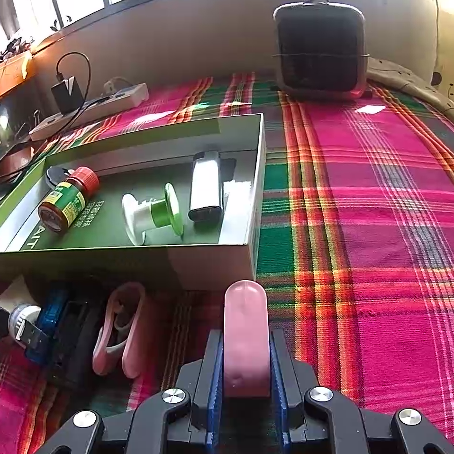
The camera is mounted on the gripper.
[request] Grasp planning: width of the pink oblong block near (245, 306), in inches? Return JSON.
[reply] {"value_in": 0.7}
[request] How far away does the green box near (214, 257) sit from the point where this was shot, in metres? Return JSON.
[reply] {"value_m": 0.133}
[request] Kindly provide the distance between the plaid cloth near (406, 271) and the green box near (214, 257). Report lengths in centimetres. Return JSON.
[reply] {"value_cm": 10.5}
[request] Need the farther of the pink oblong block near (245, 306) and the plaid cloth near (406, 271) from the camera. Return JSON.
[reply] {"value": "plaid cloth"}
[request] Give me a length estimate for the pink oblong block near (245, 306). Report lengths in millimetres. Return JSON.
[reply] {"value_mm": 48}
